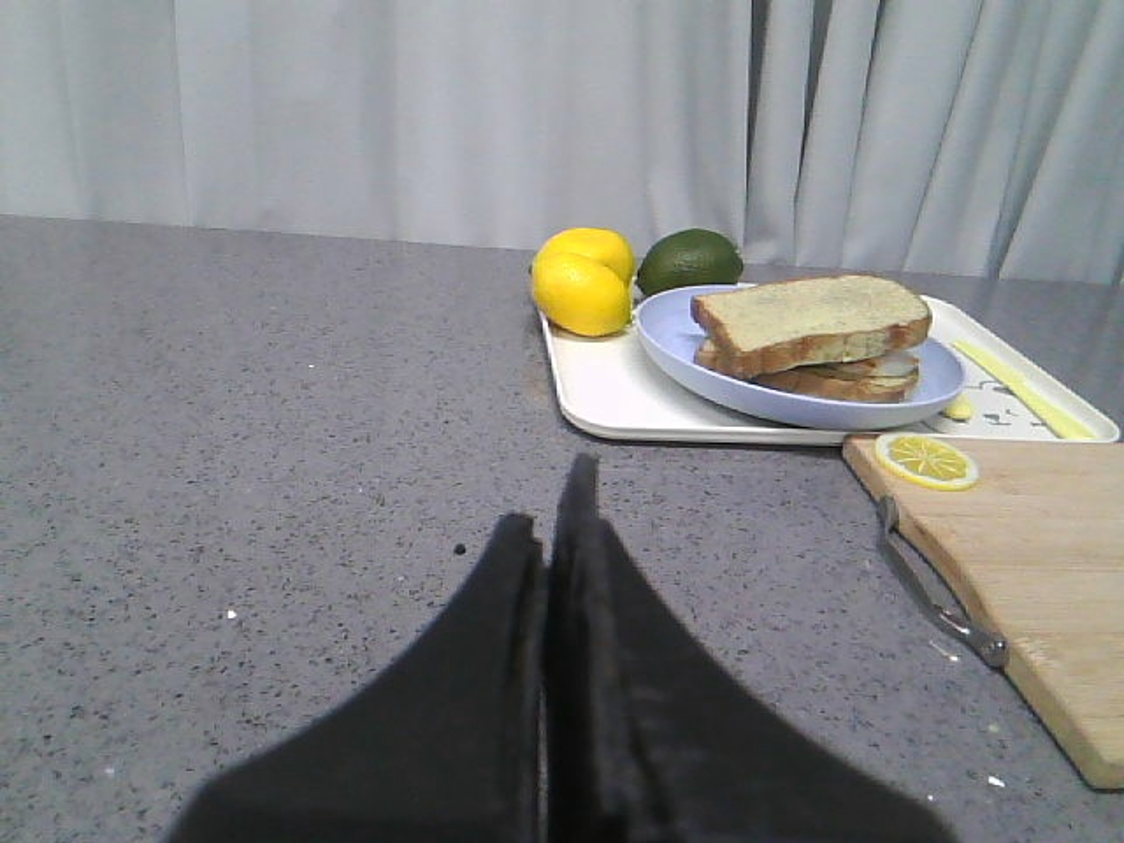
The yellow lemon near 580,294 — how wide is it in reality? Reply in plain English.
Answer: It measures about 7.1 cm.
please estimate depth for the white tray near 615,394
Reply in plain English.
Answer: About 57.3 cm.
